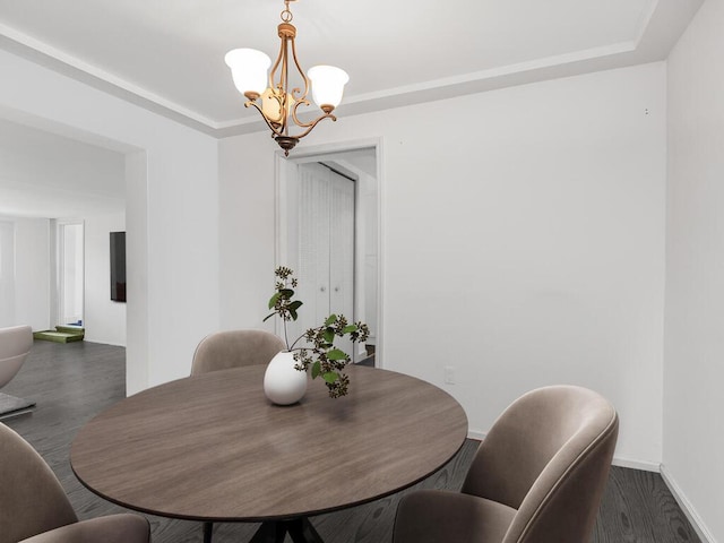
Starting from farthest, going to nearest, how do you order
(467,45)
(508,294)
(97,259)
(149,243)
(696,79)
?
(97,259) > (149,243) > (508,294) > (467,45) > (696,79)

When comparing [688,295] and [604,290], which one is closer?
[688,295]

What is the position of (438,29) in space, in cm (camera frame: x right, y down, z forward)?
(41, -129, 218)

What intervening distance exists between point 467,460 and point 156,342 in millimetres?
2497

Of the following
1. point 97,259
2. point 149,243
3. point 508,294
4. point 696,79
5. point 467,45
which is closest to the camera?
point 696,79

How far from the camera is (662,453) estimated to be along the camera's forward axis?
2387 mm

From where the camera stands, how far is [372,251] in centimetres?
581

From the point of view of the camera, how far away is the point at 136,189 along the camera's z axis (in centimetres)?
324

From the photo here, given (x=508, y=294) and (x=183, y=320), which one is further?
(x=183, y=320)

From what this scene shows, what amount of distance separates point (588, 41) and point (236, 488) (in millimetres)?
2705

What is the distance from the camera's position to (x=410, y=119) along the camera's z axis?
3.03 meters

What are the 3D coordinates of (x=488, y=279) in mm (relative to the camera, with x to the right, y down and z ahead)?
(864, 58, 2797)

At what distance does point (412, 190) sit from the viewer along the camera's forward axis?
302 centimetres

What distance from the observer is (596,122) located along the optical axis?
2.52m

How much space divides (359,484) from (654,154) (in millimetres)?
2562

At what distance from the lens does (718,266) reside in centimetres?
171

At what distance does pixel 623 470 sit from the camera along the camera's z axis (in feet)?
7.97

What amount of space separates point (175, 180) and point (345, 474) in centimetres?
320

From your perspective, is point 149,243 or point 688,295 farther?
point 149,243

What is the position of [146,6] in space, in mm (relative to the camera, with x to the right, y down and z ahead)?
(-1043, -1284, 1978)

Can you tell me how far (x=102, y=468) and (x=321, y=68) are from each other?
1530 millimetres

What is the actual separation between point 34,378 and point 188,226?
3.09 meters

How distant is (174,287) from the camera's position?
345cm
